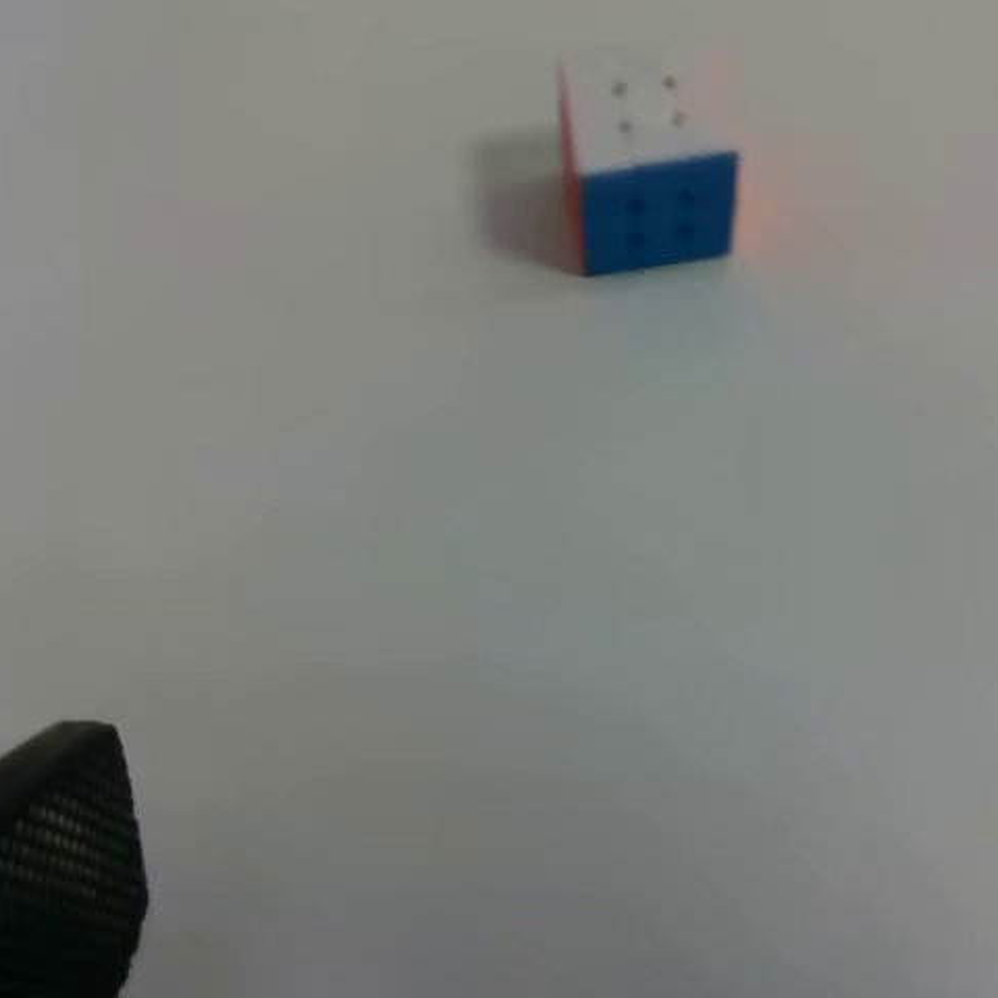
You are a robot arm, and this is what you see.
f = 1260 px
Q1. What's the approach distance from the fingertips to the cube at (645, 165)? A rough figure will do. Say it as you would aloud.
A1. thirty-three centimetres

